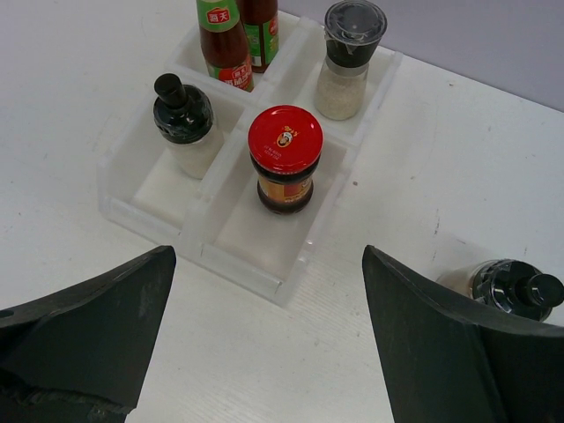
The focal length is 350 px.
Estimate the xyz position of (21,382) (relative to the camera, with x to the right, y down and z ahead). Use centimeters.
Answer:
(-4.9, 3.1, 6.4)

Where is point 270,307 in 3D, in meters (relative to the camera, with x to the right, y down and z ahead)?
(-0.014, 0.104, 0.392)

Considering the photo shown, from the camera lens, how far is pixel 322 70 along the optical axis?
409mm

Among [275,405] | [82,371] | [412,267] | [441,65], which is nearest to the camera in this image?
[82,371]

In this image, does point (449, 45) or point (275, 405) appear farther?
point (449, 45)

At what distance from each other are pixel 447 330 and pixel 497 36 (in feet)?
1.567

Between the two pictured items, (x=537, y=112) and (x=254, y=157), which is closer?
(x=254, y=157)

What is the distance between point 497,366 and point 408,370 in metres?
0.044

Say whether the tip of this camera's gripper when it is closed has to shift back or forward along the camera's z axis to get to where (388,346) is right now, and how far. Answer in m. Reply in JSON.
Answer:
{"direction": "back", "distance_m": 0.034}

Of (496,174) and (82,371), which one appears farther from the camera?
(496,174)

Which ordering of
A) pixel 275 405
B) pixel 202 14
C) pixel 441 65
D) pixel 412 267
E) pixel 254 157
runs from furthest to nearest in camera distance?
pixel 441 65 → pixel 412 267 → pixel 275 405 → pixel 202 14 → pixel 254 157

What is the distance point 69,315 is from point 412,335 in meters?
0.087

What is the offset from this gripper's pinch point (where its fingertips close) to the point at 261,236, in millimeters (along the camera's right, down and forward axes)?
(-19, 7, 265)

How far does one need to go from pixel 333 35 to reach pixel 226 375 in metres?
0.369

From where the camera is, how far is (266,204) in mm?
407

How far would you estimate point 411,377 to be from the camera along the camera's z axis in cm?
9.6

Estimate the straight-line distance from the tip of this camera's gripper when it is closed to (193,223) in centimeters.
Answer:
22.1

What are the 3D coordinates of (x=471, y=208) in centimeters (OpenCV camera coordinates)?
(23.4, -1.0, 42.4)

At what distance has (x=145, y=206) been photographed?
1.405ft

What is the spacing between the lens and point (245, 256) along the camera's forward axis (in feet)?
1.336

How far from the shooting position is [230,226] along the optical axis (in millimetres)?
419

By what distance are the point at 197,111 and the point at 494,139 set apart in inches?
15.04

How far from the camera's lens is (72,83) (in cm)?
48.8

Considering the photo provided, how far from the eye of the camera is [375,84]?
1.518 ft

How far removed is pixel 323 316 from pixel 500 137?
0.334 meters

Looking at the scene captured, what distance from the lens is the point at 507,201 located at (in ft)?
1.399

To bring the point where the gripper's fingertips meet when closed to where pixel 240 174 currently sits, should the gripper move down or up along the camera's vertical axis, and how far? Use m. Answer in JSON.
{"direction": "up", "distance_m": 0.065}
